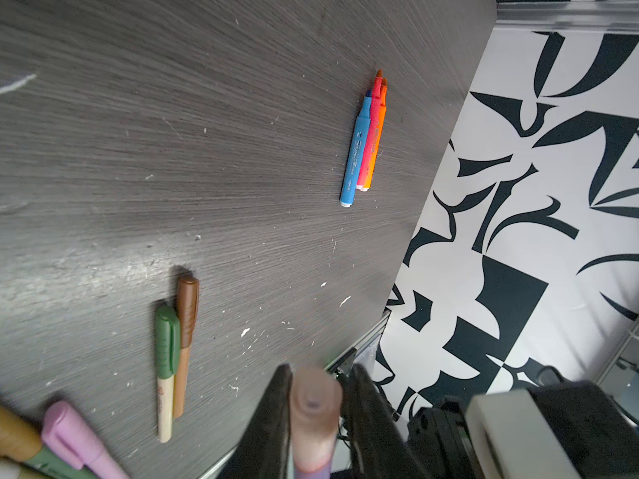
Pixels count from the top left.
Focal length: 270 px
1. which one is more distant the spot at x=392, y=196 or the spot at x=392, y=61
The spot at x=392, y=196 sits farther back.
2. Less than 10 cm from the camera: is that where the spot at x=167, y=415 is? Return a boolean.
False
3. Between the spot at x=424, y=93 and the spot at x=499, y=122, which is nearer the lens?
The spot at x=424, y=93, I think.
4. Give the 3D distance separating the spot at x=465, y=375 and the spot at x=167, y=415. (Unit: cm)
Roughly 71.8 cm in a straight line.
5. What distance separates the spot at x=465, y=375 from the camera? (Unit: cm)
Looks like 70.4 cm.
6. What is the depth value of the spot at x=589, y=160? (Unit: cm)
About 52.9 cm from the camera.
